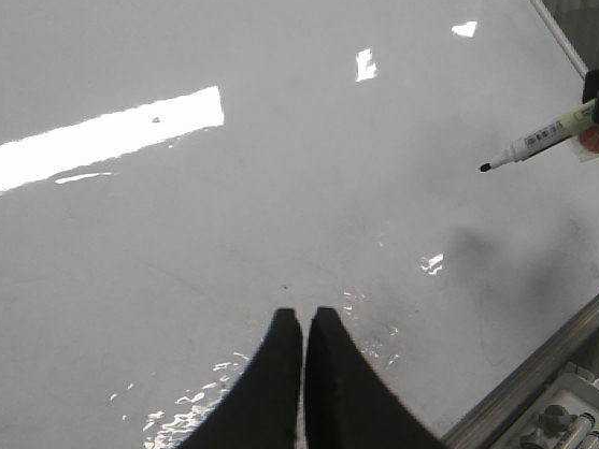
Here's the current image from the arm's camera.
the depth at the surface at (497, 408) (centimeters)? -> 35.3 cm
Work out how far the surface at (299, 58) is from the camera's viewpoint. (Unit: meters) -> 0.378 m
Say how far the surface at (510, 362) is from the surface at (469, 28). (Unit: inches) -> 11.9 in
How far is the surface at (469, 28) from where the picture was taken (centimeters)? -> 48.9 cm
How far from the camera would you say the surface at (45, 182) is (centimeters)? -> 26.8 cm
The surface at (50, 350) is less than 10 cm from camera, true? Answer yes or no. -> No
